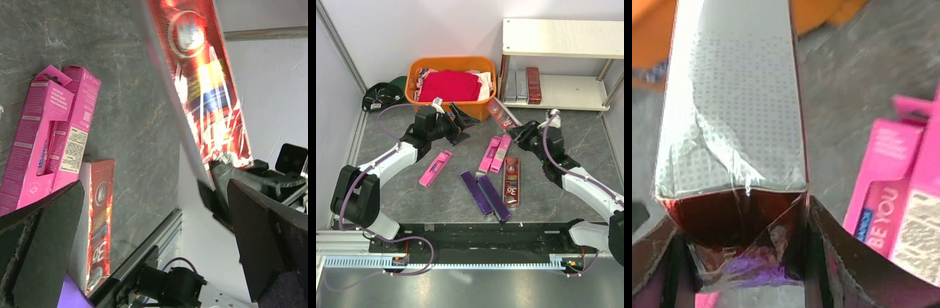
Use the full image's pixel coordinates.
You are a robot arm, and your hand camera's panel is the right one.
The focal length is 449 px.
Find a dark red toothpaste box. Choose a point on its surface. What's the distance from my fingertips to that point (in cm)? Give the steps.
Where the fingertips would meet: pixel (752, 204), depth ≈ 14.9 cm
Dark red toothpaste box: pixel (730, 72), depth ≈ 12.3 cm
Ahead = object depth - fingertip depth = 12.3 - 14.9 = -2.6 cm
Right of the fingertips ≈ -0.6 cm
Down from the fingertips ≈ -4.0 cm
Distance = √(ahead² + right² + down²) = √((-2.6)² + (-0.6)² + (-4.0)²) = 4.8 cm
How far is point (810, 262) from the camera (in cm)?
11.3
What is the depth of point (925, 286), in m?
0.075
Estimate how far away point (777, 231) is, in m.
0.115
